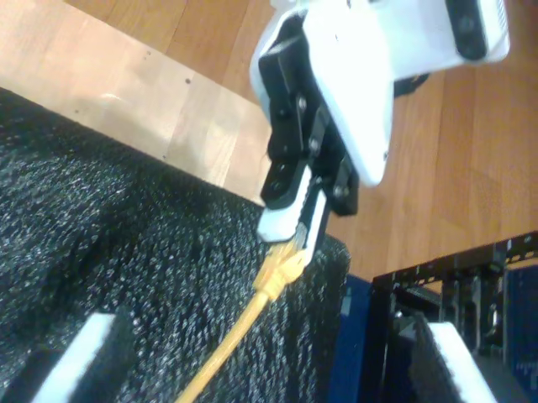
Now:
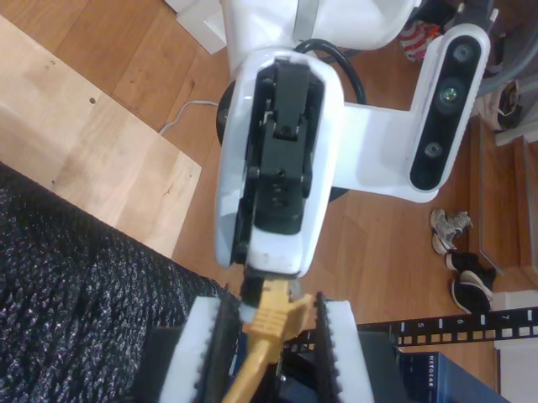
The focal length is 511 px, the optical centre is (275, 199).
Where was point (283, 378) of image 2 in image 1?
[399, 314]
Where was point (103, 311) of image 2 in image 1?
[216, 256]
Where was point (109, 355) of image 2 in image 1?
[226, 294]
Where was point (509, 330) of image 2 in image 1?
out of view
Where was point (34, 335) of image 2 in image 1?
[160, 279]
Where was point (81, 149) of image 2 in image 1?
[183, 124]
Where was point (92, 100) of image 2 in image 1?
[187, 80]
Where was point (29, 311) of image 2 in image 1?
[153, 259]
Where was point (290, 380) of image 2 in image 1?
[408, 319]
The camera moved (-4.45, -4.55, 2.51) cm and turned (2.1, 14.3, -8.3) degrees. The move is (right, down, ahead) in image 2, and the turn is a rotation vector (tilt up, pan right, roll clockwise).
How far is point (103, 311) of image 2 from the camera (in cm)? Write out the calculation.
Match in image 1: (216, 256)
Lens distortion: small
With the camera's turn undone = (216, 256) rotated by (-2.1, -14.3, 8.3) degrees = (70, 260)
Shift in y = 260 - 311 = -51 px
Pixels from centre = 260 - 199 = 61 px
Depth = (focal length * move down - pixels from centre * move ahead) / shift = (511 * (-4.55) - 61 * 2.51) / (-51) = (-2325.05 - 153.11) / (-51) = -2478.16 / (-51) = 48.6 cm
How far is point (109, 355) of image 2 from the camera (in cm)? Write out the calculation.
Match in image 1: (226, 294)
Lens distortion: small
With the camera's turn undone = (226, 294) rotated by (-2.1, -14.3, 8.3) degrees = (75, 302)
Shift in y = 302 - 355 = -53 px
Pixels from centre = 302 - 199 = 103 px
Depth = (focal length * move down - pixels from centre * move ahead) / shift = (511 * (-4.55) - 103 * 2.51) / (-53) = (-2325.05 - 258.53) / (-53) = -2583.58 / (-53) = 48.7 cm
